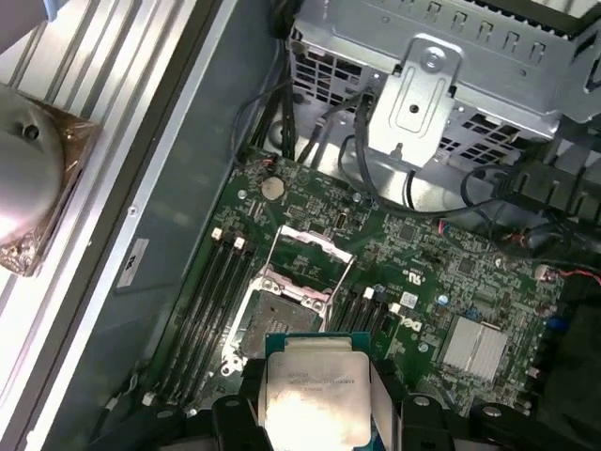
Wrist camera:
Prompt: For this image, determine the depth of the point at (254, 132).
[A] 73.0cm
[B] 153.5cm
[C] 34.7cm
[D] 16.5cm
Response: C

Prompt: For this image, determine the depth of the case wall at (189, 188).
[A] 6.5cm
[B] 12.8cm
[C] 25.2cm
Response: C

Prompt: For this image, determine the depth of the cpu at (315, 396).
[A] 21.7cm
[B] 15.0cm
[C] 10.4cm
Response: B

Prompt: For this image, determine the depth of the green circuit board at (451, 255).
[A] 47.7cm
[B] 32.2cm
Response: B

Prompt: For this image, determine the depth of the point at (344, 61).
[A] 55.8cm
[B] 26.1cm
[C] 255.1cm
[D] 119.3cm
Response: B

